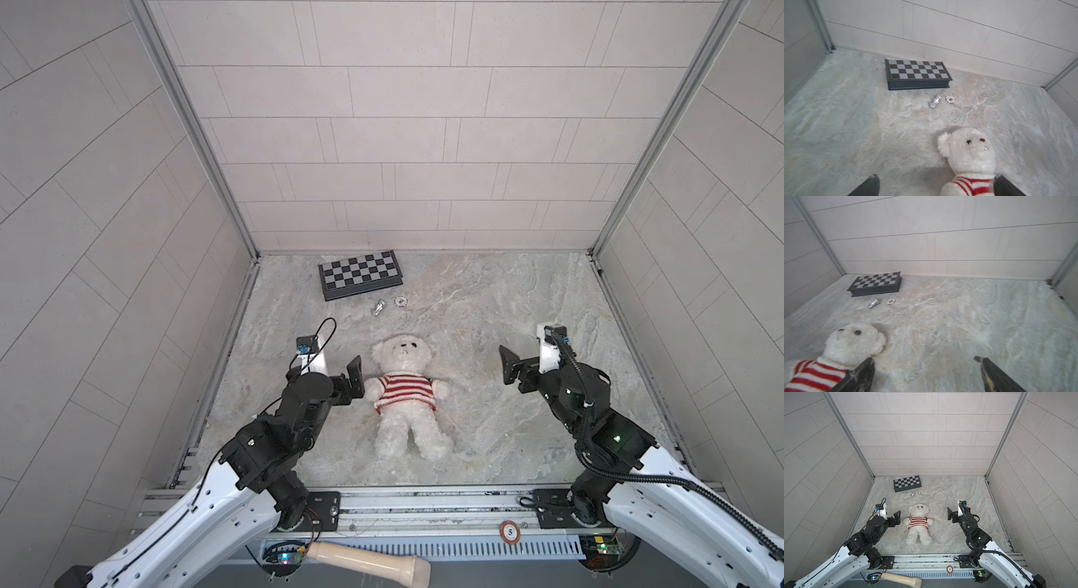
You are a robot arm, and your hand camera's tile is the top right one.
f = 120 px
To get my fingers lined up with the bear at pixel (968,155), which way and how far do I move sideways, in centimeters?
right: 7.5
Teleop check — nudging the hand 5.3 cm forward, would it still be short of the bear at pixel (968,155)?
yes
